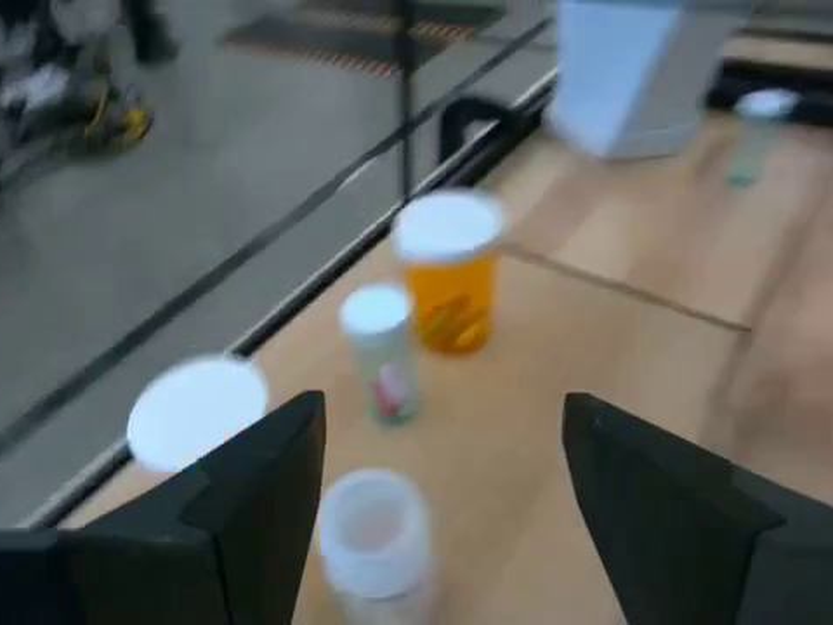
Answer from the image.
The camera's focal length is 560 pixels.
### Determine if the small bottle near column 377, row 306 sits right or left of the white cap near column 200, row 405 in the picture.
right

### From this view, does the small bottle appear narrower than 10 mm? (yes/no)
no

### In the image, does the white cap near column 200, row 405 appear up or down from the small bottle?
down

